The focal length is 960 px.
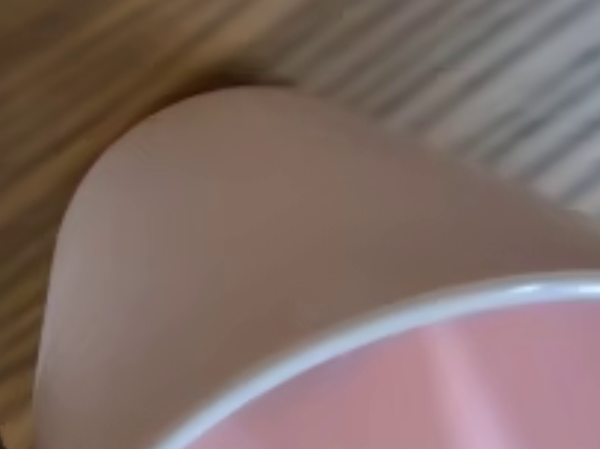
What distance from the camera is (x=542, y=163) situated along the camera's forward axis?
16.8cm

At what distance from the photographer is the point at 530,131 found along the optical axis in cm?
16.5

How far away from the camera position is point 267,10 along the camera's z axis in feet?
0.477

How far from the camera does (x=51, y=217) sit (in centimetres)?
14.7

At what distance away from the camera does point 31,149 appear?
142 millimetres

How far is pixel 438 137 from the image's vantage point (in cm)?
16.1

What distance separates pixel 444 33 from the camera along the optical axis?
0.509 feet

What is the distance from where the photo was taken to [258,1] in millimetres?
145

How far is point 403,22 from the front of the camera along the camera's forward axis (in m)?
0.153
